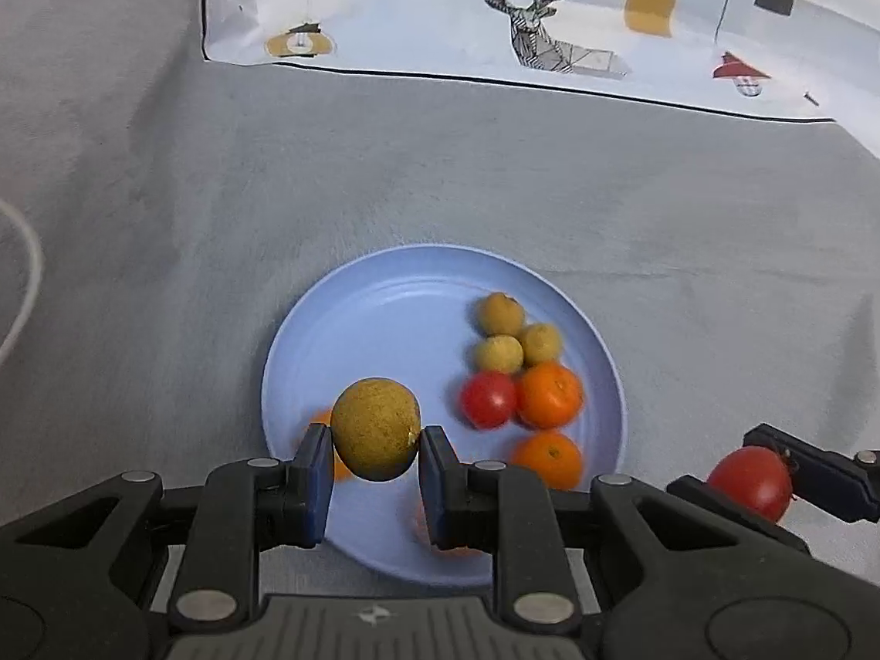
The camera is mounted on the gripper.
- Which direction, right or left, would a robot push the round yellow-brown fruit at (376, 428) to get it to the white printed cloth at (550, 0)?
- Right.
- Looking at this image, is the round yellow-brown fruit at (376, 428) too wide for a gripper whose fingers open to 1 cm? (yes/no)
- Yes.
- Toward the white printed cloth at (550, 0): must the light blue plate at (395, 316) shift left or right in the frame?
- Right.
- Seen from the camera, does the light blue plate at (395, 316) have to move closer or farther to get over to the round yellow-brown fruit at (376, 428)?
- Closer.
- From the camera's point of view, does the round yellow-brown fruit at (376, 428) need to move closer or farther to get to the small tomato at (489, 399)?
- Farther.
